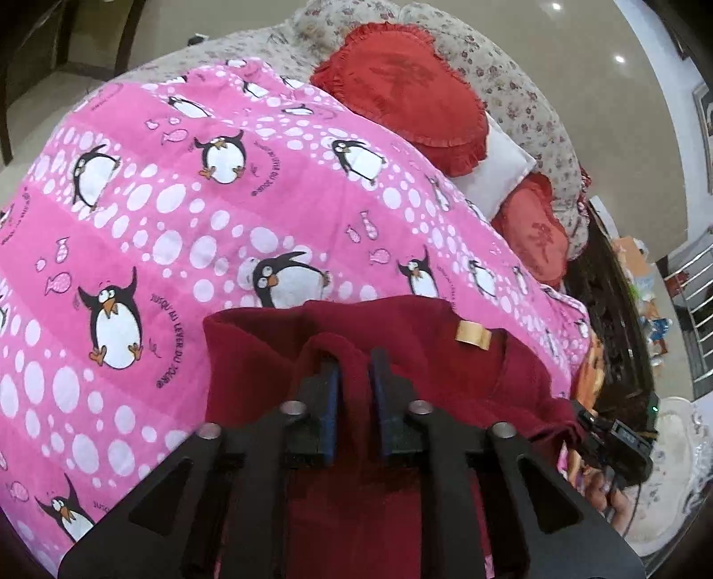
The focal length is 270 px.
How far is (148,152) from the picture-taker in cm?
14.0

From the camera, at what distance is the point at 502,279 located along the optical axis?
1.037 feet

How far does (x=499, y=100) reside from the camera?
22.17 inches

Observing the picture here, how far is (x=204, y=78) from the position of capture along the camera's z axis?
0.766ft

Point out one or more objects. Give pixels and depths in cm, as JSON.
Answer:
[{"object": "white pillow", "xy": [499, 174], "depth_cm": 60.5}, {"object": "pink penguin blanket", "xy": [187, 214], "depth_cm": 14.9}, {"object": "floral cover", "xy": [513, 80], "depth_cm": 51.5}]

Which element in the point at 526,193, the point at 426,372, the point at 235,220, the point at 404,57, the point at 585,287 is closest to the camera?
the point at 235,220

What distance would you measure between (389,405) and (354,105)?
0.554m

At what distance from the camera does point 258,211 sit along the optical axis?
0.558 ft

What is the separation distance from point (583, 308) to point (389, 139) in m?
0.600

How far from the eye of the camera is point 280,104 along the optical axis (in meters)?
0.280

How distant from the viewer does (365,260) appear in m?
0.200

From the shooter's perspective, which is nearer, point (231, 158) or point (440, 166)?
point (231, 158)

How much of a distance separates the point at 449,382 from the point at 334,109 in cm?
31.7

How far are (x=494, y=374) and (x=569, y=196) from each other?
3.106 ft

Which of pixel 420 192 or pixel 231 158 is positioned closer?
pixel 231 158

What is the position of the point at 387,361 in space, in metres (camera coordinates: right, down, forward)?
(0.014, 0.029, 0.109)

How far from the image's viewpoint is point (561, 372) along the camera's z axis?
0.338 m

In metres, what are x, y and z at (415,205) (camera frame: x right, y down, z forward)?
(0.060, -0.081, 0.248)
